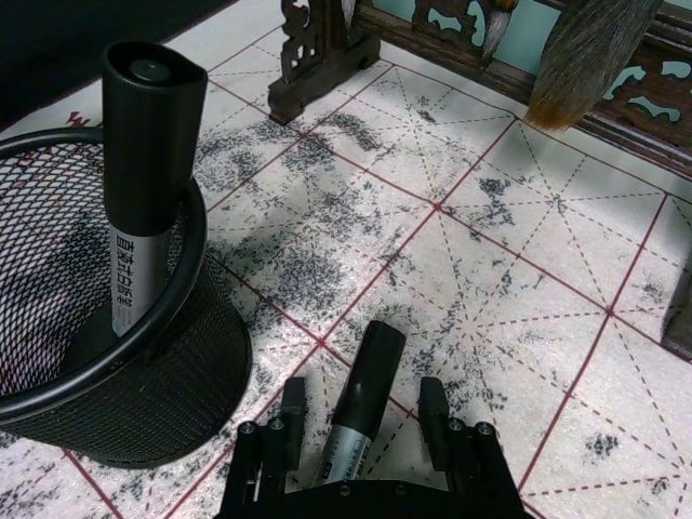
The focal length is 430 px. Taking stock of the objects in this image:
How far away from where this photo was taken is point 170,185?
105 millimetres

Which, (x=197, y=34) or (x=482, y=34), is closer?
(x=482, y=34)

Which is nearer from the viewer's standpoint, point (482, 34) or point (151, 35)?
point (482, 34)

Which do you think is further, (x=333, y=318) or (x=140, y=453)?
(x=333, y=318)

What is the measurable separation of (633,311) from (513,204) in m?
0.080

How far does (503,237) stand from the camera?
0.226 m

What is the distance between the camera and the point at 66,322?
196 mm

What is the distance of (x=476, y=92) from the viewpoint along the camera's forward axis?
29.0cm

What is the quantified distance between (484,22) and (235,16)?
0.228 m

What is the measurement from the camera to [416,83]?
0.295 metres

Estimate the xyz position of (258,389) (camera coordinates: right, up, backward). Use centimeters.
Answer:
(-3.6, -5.6, -18.2)

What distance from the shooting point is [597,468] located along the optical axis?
0.167 metres

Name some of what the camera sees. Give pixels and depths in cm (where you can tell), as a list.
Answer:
- table (519, 271): 21.5 cm
- pen holder (163, 401): 13.0 cm
- whole water-based marker (373, 358)
- mat (487, 271): 21.5 cm

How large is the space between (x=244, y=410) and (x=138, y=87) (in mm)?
136

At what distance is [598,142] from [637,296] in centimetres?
11.0

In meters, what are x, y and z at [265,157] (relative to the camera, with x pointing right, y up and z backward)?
(-0.047, 0.062, -0.258)

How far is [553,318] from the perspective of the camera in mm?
201

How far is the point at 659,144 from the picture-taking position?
183 millimetres
